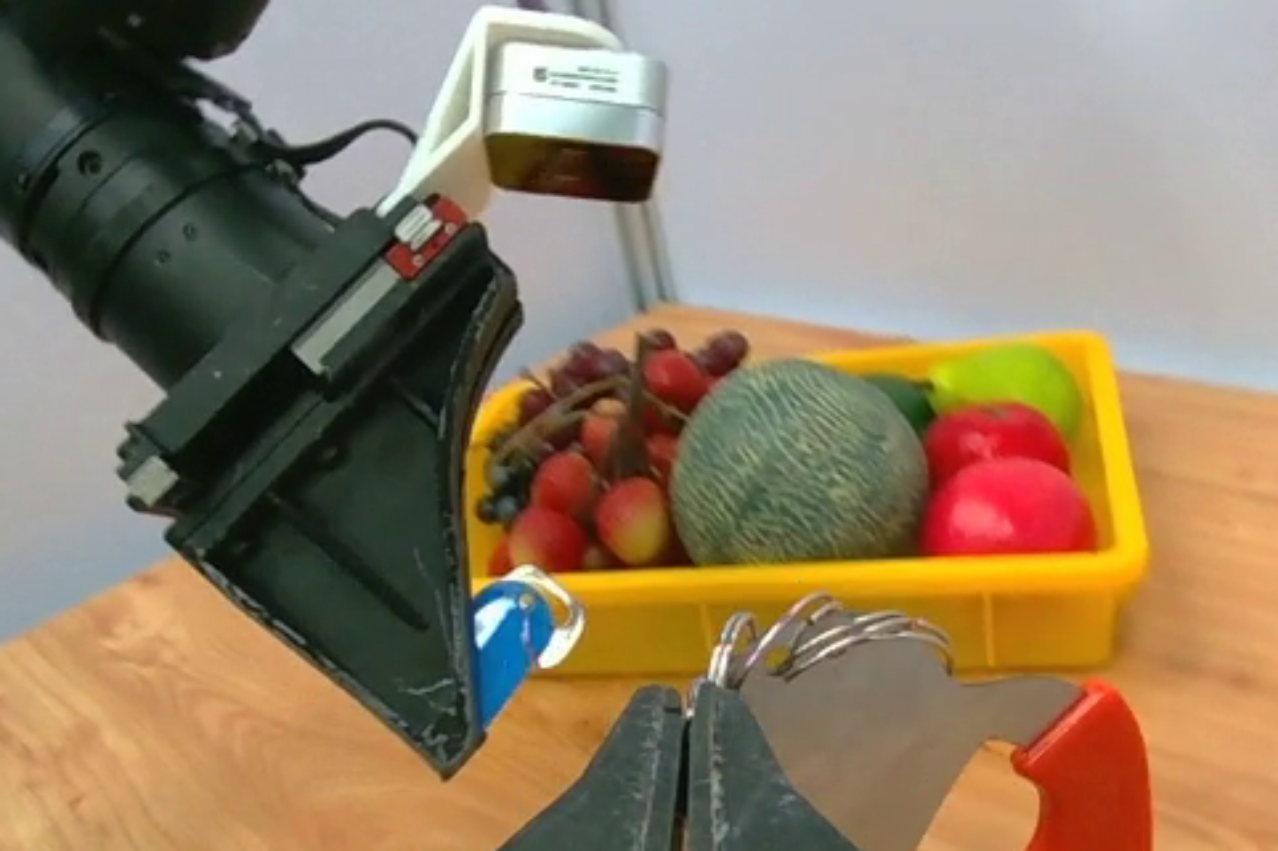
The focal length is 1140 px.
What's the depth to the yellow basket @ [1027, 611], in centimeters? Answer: 47.3 cm
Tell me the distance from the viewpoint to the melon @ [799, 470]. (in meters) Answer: 0.487 m
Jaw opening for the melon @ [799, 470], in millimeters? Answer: 112 mm
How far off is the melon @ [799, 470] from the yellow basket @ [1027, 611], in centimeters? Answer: 11.2 cm
